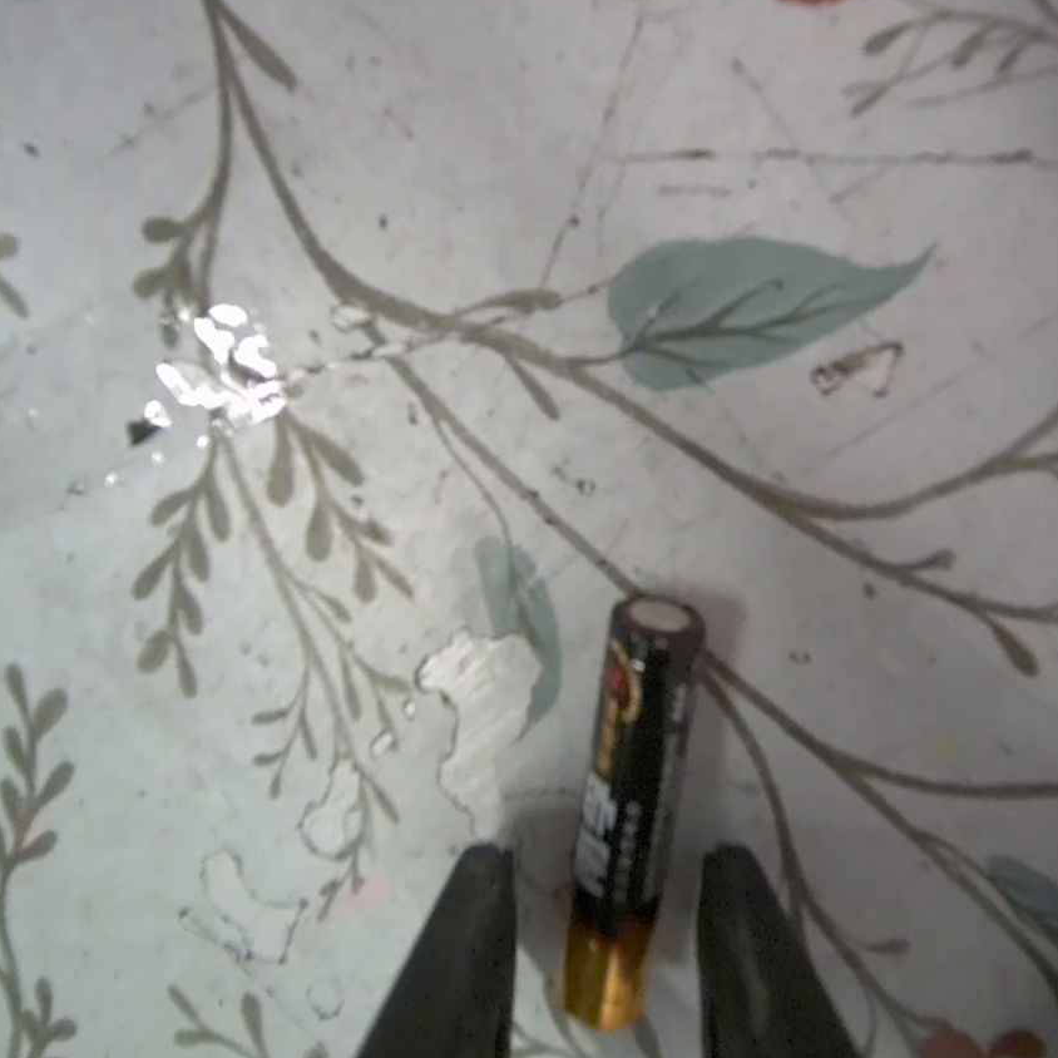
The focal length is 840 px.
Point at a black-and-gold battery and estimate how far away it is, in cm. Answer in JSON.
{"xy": [629, 805], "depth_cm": 8.6}
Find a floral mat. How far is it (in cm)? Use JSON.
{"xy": [65, 75], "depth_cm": 9.1}
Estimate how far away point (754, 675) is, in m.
0.093
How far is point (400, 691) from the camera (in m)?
0.098
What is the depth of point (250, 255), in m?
0.091
